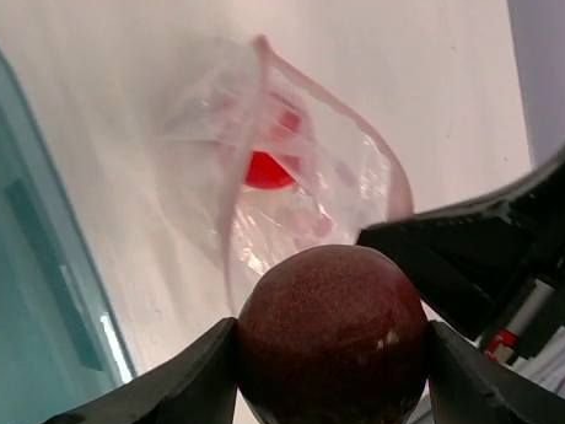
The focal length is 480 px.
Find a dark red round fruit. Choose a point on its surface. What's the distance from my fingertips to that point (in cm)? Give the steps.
Where the fingertips would meet: pixel (337, 329), depth ≈ 14.9 cm
Dark red round fruit: pixel (332, 368), depth ≈ 11.6 cm
Forward = object depth - fingertip depth = 11.6 - 14.9 = -3.3 cm
Right of the fingertips ≈ -0.1 cm
Down from the fingertips ≈ 0.5 cm
Distance = sqrt(forward^2 + right^2 + down^2) = sqrt((-3.3)^2 + (-0.1)^2 + 0.5^2) = 3.3 cm
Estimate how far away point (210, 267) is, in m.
0.411
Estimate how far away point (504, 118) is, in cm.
66.4
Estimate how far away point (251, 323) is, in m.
0.127
